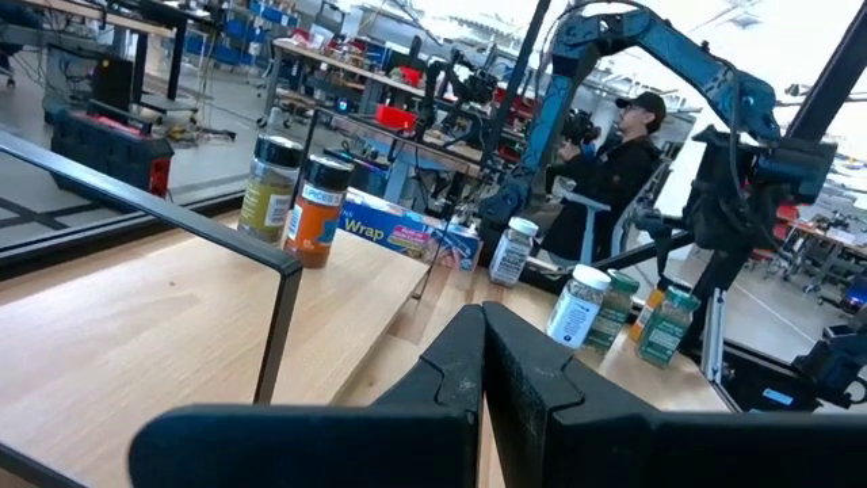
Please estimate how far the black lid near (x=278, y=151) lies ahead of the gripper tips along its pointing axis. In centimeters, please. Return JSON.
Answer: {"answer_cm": 32.8}
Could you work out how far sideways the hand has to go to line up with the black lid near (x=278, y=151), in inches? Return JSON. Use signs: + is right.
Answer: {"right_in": -6.4}
